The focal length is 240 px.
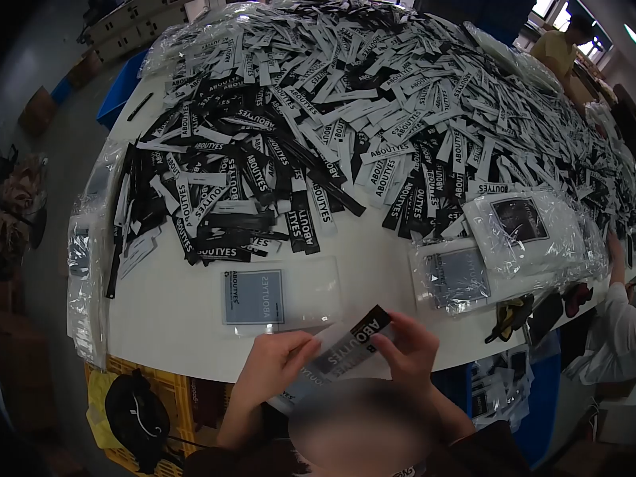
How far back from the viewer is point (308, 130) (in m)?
0.46

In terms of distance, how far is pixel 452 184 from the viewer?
1.331ft

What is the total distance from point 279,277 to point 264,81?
403 millimetres

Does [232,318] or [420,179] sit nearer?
[232,318]

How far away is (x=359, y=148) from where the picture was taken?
454 mm

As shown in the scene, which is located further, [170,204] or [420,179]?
[420,179]

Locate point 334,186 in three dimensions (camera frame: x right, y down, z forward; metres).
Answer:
(0.028, -0.093, 0.427)

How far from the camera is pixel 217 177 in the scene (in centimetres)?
40.2

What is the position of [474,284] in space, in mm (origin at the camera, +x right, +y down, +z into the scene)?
(245, 73, 321)

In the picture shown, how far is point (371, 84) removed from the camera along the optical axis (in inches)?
17.94

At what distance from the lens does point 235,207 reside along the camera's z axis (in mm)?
400

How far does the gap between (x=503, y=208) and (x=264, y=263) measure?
406 mm

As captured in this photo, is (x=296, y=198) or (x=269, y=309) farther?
(x=296, y=198)

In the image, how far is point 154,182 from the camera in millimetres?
419

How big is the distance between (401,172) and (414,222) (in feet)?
0.34

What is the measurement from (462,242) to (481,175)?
15.6cm

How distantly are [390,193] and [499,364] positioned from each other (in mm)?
659

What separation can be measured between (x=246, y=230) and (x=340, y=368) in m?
0.26

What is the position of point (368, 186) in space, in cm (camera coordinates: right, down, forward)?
(9.2, -9.5, 43.6)

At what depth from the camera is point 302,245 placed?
40.2 cm

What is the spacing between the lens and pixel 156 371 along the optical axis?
1.293 feet
